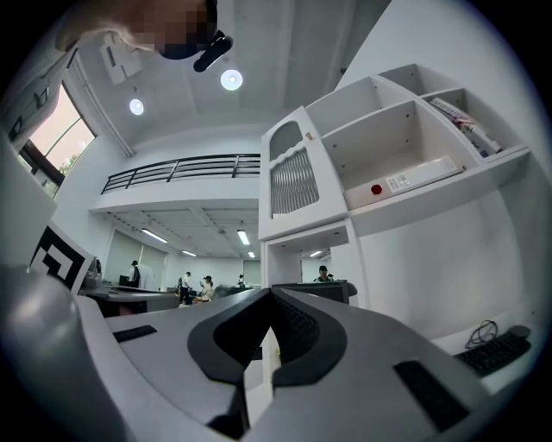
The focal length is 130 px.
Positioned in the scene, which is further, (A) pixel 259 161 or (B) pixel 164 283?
(B) pixel 164 283

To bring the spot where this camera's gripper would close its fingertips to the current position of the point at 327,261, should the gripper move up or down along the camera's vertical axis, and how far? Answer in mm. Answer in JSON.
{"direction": "down", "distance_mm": 1486}

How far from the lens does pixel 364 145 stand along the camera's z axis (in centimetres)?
40.9

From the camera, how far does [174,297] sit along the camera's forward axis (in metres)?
0.152

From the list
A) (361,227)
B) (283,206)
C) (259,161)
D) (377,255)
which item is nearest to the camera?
(361,227)

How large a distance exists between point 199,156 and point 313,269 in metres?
5.446

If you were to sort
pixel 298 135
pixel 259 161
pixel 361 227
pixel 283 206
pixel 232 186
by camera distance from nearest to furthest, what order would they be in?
pixel 361 227
pixel 283 206
pixel 298 135
pixel 232 186
pixel 259 161

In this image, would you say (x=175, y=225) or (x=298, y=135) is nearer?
(x=298, y=135)

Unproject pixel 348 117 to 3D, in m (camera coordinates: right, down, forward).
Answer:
(0.418, -0.594, 0.542)

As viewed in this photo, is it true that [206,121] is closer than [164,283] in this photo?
Yes

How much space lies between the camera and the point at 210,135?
295.7cm

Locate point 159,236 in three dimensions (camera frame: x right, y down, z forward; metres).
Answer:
(-3.854, 0.407, 3.644)

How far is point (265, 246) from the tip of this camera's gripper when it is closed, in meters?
0.339

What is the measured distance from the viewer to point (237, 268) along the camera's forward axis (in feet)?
17.762

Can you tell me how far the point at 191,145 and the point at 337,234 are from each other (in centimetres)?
399.0

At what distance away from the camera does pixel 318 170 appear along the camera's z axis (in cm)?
36.4

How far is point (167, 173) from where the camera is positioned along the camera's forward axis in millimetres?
2382

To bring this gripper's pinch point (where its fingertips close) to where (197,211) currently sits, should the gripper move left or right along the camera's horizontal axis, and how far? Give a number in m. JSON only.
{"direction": "left", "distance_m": 1.532}

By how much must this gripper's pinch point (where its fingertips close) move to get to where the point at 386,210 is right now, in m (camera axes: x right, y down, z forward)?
(0.278, -0.088, 0.144)

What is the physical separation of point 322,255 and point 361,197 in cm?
536.9

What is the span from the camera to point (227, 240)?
163.61 inches

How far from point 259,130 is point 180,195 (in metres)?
2.663

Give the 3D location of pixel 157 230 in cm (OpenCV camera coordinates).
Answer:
(-374.5, 16.2, 343.0)

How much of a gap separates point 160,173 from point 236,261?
4333 millimetres

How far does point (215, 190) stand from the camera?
80.77 inches

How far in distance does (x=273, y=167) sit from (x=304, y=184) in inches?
7.91

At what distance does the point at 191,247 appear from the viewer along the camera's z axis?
15.643 feet
